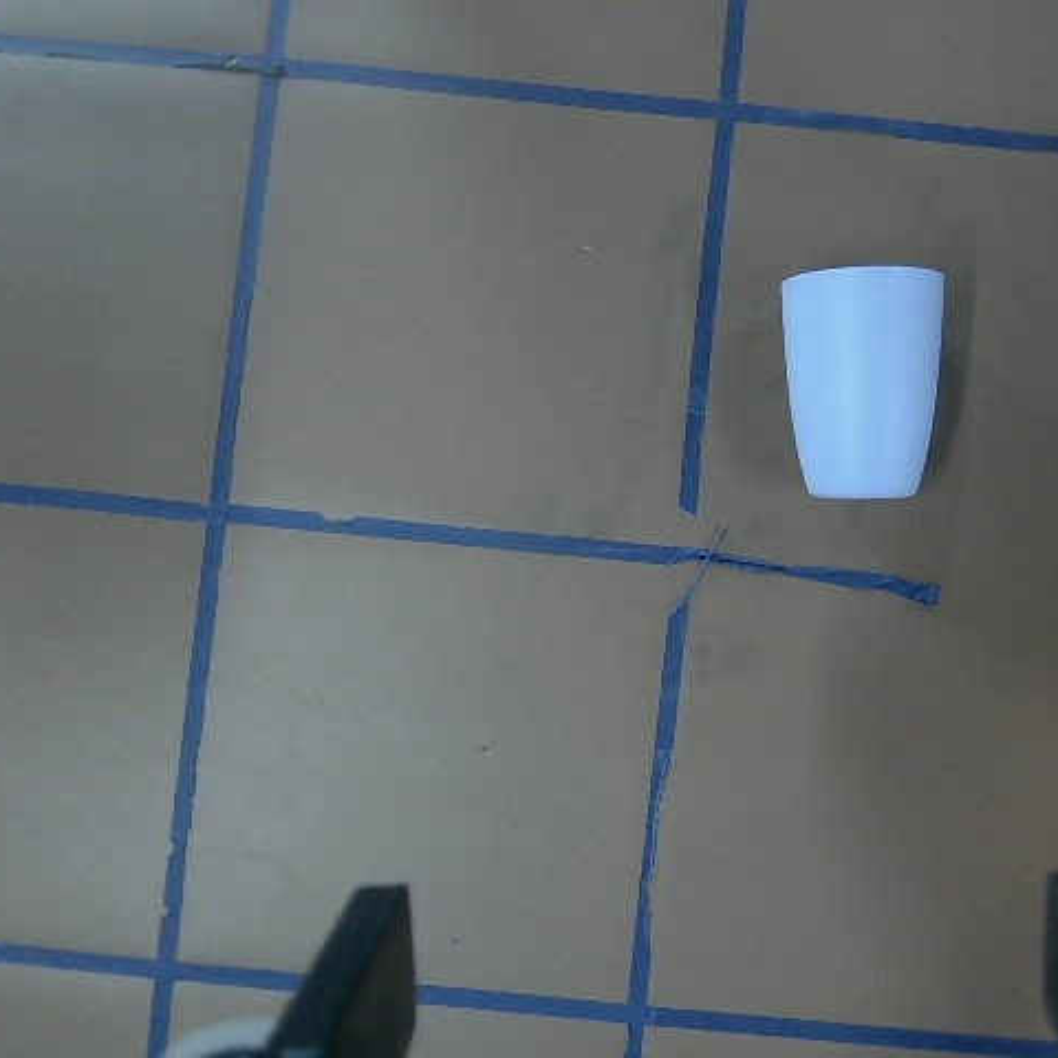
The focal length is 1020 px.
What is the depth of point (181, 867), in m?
0.53
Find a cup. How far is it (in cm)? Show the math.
Pixel: (858, 325)
Endpoints: (861, 267), (861, 497)
Apparent size = 497 − 267 = 230 px
Actual size ≈ 10.6 cm
Depth = focal length × actual size ÷ apparent size = 1020 × 10.6 ÷ 230 = 47.0 cm
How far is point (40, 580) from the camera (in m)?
0.53
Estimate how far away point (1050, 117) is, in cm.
54.5
